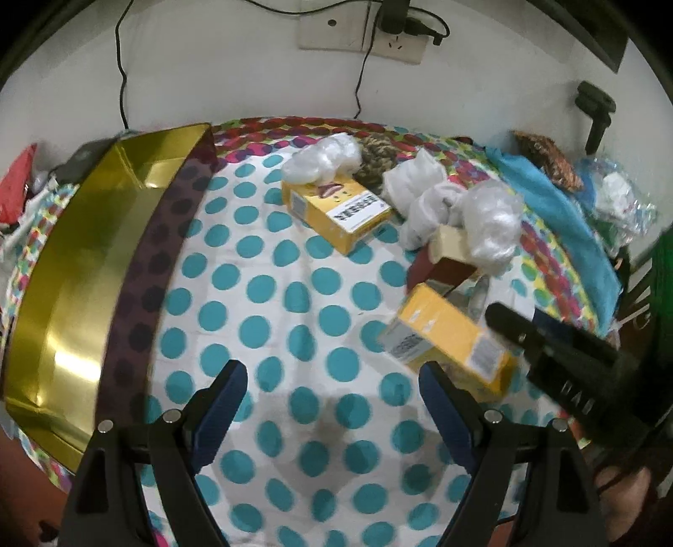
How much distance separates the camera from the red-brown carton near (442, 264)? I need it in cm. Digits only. 15.0
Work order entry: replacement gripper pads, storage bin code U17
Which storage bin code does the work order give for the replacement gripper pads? The work order gives storage bin code U17.
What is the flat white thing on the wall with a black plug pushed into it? An electrical wall socket
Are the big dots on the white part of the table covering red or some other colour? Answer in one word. Teal
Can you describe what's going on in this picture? A robot gripper with dark fingers is held over a table covered in a brightly dotted cloth. Small cartons and plastic-wrapped bundles are grouped towards the right, and a shiny gold container sits on the left. Behind the table is a pale wall with a power socket and black cables.
